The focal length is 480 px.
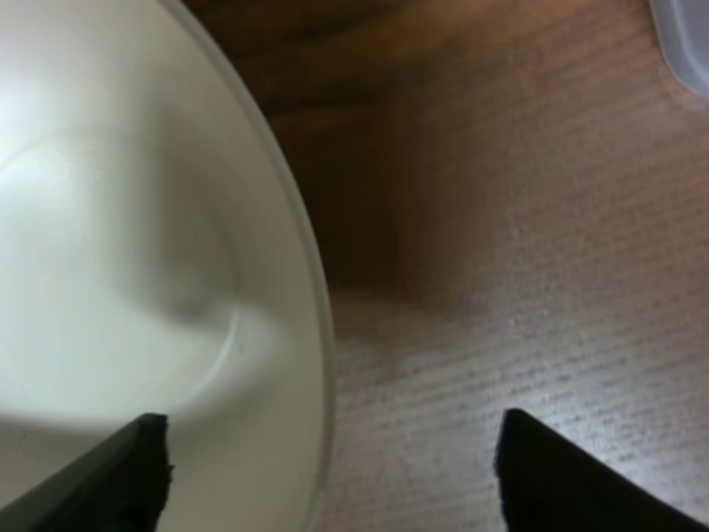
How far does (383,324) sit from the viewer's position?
0.14m

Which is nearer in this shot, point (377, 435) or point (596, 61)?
point (596, 61)

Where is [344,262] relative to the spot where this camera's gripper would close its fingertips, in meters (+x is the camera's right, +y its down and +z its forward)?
(0.004, -0.035, 0.046)

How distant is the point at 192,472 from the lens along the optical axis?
0.14 meters

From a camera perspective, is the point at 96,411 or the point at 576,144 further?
the point at 96,411

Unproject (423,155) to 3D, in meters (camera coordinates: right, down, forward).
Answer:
(0.019, -0.030, 0.134)

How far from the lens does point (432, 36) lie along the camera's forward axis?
12.9 cm

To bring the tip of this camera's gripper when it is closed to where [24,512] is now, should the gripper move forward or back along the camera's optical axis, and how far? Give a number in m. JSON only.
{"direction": "back", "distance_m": 0.039}

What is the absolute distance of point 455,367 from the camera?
14.3 centimetres

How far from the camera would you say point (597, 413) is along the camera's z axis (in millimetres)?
142

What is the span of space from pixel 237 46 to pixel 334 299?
0.08 meters

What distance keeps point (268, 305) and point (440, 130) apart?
0.07 metres

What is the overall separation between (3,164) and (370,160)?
4.30 inches

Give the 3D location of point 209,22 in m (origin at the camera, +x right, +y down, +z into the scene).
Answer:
(-0.041, -0.068, 0.132)

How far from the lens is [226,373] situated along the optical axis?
145mm

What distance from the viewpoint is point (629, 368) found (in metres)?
0.14

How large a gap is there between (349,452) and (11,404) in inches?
4.44

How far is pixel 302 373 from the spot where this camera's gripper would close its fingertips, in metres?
0.04

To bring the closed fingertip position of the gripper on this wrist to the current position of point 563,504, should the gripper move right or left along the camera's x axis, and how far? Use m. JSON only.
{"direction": "right", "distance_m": 0.038}

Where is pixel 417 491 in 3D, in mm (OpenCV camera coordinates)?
(19, 71, 151)

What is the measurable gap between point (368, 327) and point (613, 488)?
0.279 feet

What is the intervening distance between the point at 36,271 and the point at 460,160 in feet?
0.44

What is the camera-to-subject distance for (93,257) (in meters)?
0.14

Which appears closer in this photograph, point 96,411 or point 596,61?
point 596,61

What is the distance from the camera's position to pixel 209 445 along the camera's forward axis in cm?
13.8
